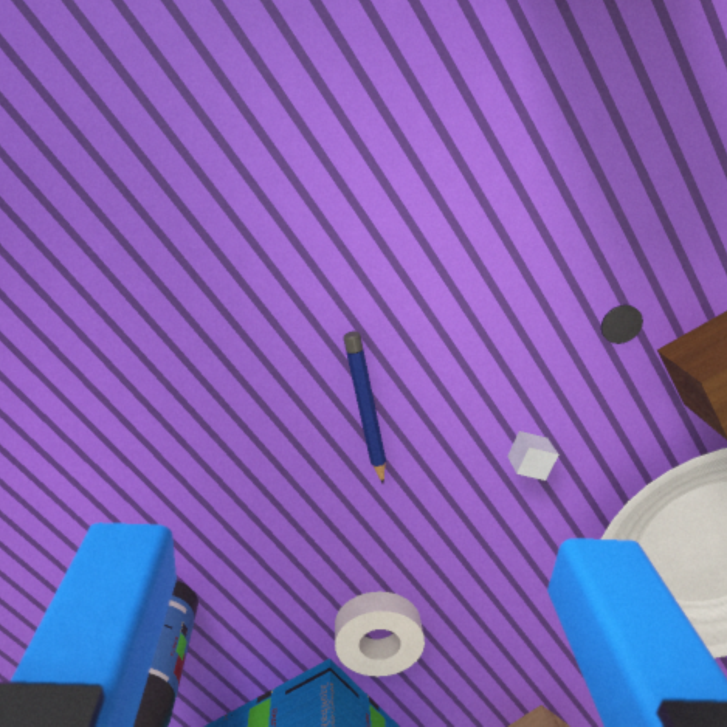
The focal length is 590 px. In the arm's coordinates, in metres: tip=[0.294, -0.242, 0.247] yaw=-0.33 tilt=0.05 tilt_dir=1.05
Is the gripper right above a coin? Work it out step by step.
Coin: at (622, 324)
Where the gripper would land: (333, 236)
Offset right in the picture: about 0.182 m
Offset up in the picture: about -0.047 m
Picture right, in the arm's axes = (cos(yaw), sin(yaw)) = (cos(-0.33), sin(-0.33)) = (0.946, -0.324)
Picture up, in the arm's axes = (-sin(yaw), cos(yaw)) = (0.324, 0.946)
Move = offset right * picture right + offset up * picture up = 0.182 * (0.946, -0.324) + (-0.047) * (0.324, 0.946) = (0.157, -0.103) m
Target = tip + move = (0.294, -0.242) + (0.157, -0.103) = (0.451, -0.345) m
Distance to move = sqrt(0.157^2 + (-0.103)^2) = 0.188 m
Lined up (within 0.02 m)? 0.188 >= 0.02, so no
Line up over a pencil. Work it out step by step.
Pencil: at (365, 402)
Where the gripper would land: (333, 236)
Offset right in the picture: about 0.025 m
Offset up in the picture: about -0.103 m
Picture right, in the arm's axes = (cos(yaw), sin(yaw)) = (cos(-0.33), sin(-0.33)) = (0.946, -0.324)
Picture up, in the arm's axes = (-sin(yaw), cos(yaw)) = (0.324, 0.946)
Move = offset right * picture right + offset up * picture up = 0.025 * (0.946, -0.324) + (-0.103) * (0.324, 0.946) = (-0.010, -0.106) m
Target = tip + move = (0.294, -0.242) + (-0.010, -0.106) = (0.284, -0.348) m
Distance to move = sqrt((-0.010)^2 + (-0.106)^2) = 0.106 m
Lined up before moving (within 0.02 m)? 0.106 >= 0.02, so no
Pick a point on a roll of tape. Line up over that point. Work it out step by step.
Roll of tape: at (385, 648)
Where the gripper would land: (333, 236)
Offset right in the picture: about 0.055 m
Offset up in the picture: about -0.319 m
Picture right, in the arm's axes = (cos(yaw), sin(yaw)) = (cos(-0.33), sin(-0.33)) = (0.946, -0.324)
Picture up, in the arm's axes = (-sin(yaw), cos(yaw)) = (0.324, 0.946)
Move = offset right * picture right + offset up * picture up = 0.055 * (0.946, -0.324) + (-0.319) * (0.324, 0.946) = (-0.051, -0.320) m
Target = tip + move = (0.294, -0.242) + (-0.051, -0.320) = (0.243, -0.562) m
Distance to move = sqrt((-0.051)^2 + (-0.320)^2) = 0.324 m
Lined up before moving (within 0.02 m)? 0.324 >= 0.02, so no
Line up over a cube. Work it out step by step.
Cube: at (532, 456)
Where the gripper would land: (333, 236)
Offset right in the picture: about 0.134 m
Offset up in the picture: about -0.133 m
Picture right, in the arm's axes = (cos(yaw), sin(yaw)) = (cos(-0.33), sin(-0.33)) = (0.946, -0.324)
Picture up, in the arm's axes = (-sin(yaw), cos(yaw)) = (0.324, 0.946)
Move = offset right * picture right + offset up * picture up = 0.134 * (0.946, -0.324) + (-0.133) * (0.324, 0.946) = (0.084, -0.169) m
Target = tip + move = (0.294, -0.242) + (0.084, -0.169) = (0.378, -0.411) m
Distance to move = sqrt(0.084^2 + (-0.169)^2) = 0.189 m
Lined up before moving (within 0.02 m)? 0.189 >= 0.02, so no
